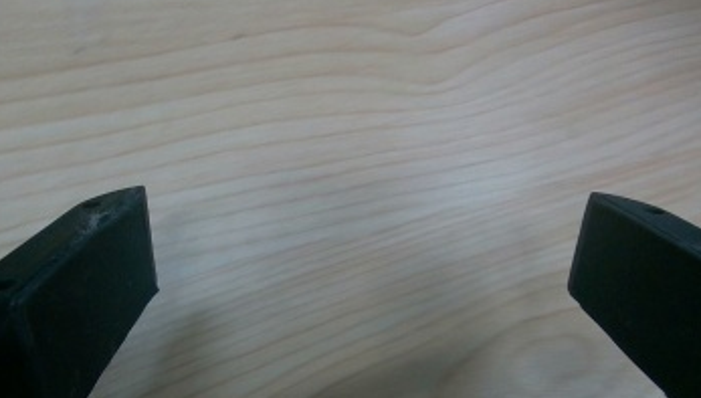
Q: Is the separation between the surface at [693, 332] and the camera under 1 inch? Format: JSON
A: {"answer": false}
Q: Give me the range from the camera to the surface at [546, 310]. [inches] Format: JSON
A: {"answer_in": 4.8}
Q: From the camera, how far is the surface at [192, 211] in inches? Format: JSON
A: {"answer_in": 4.8}
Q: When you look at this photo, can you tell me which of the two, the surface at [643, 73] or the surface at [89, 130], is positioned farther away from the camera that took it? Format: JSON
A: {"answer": "surface at [643, 73]"}
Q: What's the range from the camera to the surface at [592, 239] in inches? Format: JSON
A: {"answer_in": 3.4}
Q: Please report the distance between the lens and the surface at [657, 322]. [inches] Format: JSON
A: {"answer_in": 3.0}
